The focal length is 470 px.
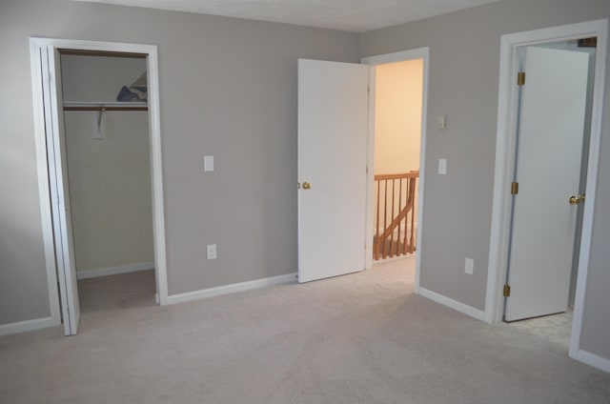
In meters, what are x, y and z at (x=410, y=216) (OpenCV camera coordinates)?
(1.40, 0.20, 6.25)

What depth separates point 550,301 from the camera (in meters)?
3.64

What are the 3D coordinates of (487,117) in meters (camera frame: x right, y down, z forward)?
(1.32, -0.61, 3.39)

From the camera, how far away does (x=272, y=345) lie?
315cm

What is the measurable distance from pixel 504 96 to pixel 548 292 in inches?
60.9

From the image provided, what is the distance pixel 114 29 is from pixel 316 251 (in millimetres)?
2471

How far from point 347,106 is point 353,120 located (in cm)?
15

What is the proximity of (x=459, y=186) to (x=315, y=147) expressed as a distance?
1299mm

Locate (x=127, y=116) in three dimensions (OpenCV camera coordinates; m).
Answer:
(-1.75, -0.84, 4.63)

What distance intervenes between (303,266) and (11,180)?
241 cm

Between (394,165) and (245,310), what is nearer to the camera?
(245,310)

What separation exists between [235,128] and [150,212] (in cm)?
151

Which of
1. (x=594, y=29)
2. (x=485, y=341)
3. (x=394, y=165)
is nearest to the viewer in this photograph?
(x=594, y=29)

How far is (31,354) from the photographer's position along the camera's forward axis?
9.97 feet

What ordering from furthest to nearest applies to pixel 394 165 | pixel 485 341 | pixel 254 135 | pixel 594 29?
pixel 394 165 > pixel 254 135 > pixel 485 341 > pixel 594 29

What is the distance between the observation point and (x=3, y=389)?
2646mm

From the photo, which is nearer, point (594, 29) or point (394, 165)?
point (594, 29)

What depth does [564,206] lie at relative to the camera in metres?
3.52

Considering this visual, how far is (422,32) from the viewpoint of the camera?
3854mm

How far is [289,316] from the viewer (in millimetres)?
3623

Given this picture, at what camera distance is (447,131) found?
12.2 ft

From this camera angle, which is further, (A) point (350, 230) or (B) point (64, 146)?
(A) point (350, 230)

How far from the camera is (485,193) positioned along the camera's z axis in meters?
3.47
